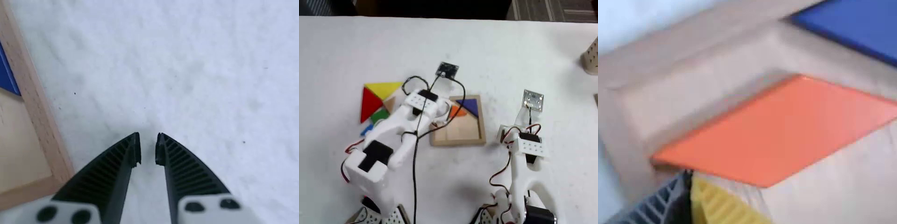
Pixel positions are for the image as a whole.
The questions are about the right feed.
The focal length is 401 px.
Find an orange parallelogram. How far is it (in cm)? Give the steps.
Location: (785, 128)
Edges: (759, 92), (801, 170)
Span in pixels = √((801 - 759)² + (170 - 92)²) = 89 px
True span ≈ 2.6 cm
Depth = focal length · true span / span in pixels = 401 · 2.6 / 89 = 11.7 cm
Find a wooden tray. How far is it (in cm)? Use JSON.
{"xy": [686, 52], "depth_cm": 11.5}
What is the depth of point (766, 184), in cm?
12.1
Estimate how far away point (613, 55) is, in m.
0.12
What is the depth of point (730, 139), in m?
0.12
